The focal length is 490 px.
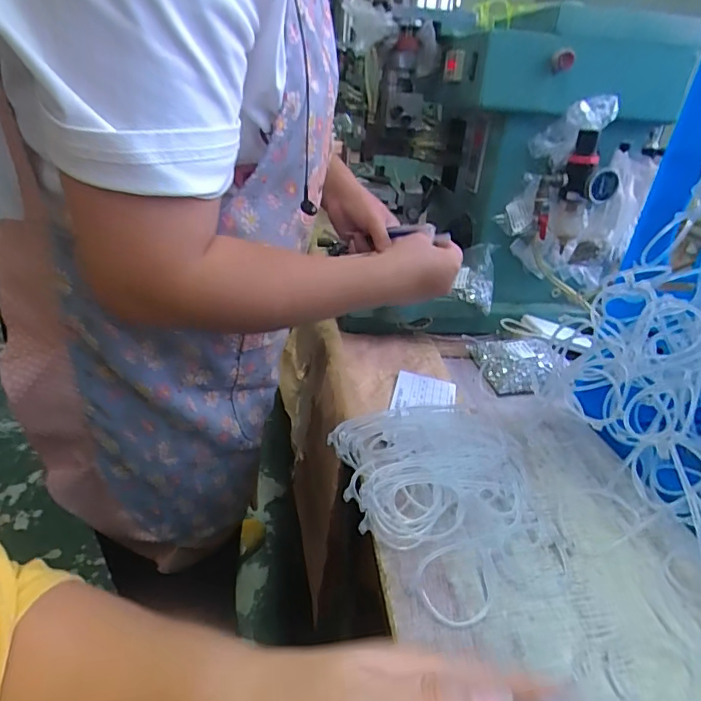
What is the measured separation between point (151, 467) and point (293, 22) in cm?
45.7

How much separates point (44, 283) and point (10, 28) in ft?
0.75

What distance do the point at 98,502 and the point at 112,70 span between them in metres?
0.48

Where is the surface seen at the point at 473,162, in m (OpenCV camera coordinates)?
(0.189, -0.290, 0.757)

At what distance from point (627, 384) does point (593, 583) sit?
0.580 ft

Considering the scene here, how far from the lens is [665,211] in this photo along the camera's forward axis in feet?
1.63

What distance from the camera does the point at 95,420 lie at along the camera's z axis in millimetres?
504

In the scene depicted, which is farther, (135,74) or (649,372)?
(649,372)

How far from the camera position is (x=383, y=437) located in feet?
1.54

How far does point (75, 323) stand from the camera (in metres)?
0.45

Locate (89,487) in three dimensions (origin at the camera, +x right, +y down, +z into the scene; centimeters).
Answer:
(-29.6, 15.6, 55.5)

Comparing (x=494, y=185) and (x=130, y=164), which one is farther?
(x=494, y=185)

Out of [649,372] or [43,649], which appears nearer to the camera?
[43,649]

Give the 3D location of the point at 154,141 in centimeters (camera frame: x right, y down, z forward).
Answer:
(-11.6, -12.3, 29.0)

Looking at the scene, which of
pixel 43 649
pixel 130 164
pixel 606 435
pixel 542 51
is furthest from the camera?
pixel 542 51

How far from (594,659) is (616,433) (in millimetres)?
200

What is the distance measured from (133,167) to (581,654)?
432mm

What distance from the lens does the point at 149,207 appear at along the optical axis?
1.038ft

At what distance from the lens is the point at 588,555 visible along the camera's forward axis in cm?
40.9

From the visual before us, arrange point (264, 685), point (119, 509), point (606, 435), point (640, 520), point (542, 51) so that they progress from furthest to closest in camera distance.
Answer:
point (542, 51), point (119, 509), point (606, 435), point (640, 520), point (264, 685)

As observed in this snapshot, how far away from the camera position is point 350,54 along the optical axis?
5.313ft

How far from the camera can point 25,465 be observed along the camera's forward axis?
1.47 metres

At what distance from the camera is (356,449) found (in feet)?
1.53
